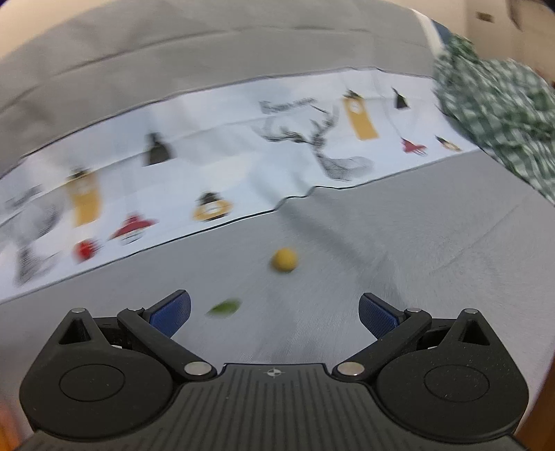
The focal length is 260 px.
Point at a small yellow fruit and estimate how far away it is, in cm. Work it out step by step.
Location: (284, 260)
Edge pixels: (272, 259), (297, 259)
Size in the image = 297 − 272 = 25 px
Real size ≈ 2.8 cm
Distance = focal length × real size / size in the image = 260 × 2.8 / 25 = 29.1 cm
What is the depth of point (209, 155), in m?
0.47
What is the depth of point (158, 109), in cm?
42.1
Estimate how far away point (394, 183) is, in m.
0.42
